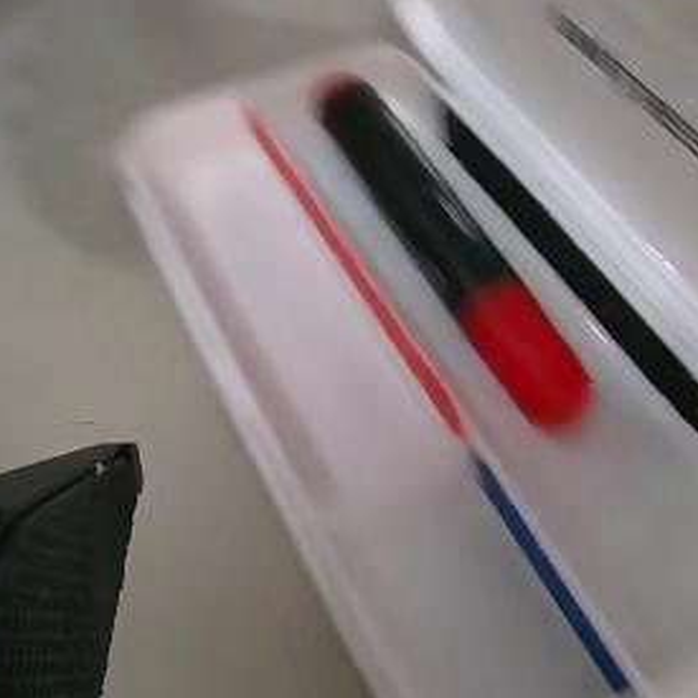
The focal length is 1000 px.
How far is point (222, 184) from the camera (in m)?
0.28
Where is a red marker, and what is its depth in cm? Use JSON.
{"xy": [488, 300], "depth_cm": 23.4}
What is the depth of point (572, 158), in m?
0.24
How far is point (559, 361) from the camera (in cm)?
22.4
